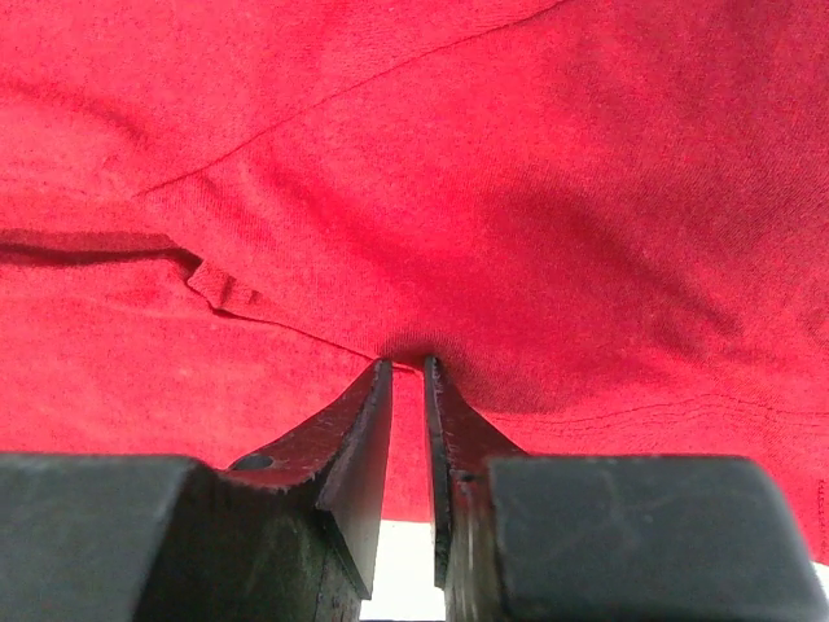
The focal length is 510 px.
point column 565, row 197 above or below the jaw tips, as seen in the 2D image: above
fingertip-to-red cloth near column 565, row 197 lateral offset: 1.6 inches to the right
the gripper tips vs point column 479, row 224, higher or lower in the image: lower
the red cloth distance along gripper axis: 0.9 inches
